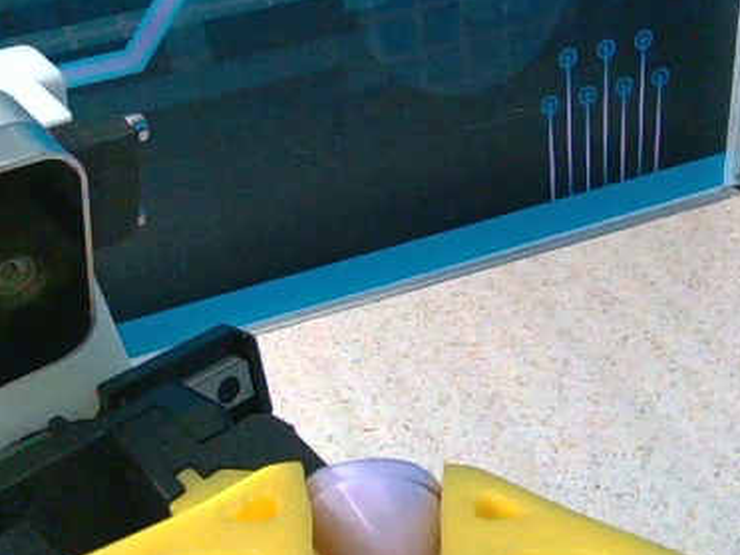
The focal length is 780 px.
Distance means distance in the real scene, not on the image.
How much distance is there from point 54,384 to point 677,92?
0.696 m

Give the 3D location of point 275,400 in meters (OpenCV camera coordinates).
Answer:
(-0.066, 0.085, 0.547)

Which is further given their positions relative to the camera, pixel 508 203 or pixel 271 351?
pixel 508 203

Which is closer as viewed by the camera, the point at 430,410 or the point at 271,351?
the point at 430,410

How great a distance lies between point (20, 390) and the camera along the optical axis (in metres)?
0.137

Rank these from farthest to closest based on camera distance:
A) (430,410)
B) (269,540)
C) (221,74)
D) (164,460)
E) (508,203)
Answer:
(508,203)
(221,74)
(430,410)
(164,460)
(269,540)

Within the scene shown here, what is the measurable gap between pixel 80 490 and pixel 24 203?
0.054 meters

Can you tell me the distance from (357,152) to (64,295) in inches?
21.25

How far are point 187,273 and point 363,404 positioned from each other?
8.57 inches

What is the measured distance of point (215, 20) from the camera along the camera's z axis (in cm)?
56.2

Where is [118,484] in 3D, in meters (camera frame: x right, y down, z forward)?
(-0.045, 0.037, 0.140)

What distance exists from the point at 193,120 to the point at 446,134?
0.704ft

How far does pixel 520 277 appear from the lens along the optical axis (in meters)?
0.628

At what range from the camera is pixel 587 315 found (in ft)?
1.896

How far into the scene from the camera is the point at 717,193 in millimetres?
735

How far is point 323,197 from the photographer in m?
0.665

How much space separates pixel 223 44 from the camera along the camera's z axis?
0.572 metres

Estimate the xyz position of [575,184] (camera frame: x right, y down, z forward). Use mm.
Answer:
(195, -89, 736)

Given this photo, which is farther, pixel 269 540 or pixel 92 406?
pixel 92 406

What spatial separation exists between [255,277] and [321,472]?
60.6 cm

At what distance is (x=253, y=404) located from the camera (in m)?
0.168

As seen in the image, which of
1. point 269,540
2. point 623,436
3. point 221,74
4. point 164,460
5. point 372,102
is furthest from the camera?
point 372,102

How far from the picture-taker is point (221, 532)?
0.076 m
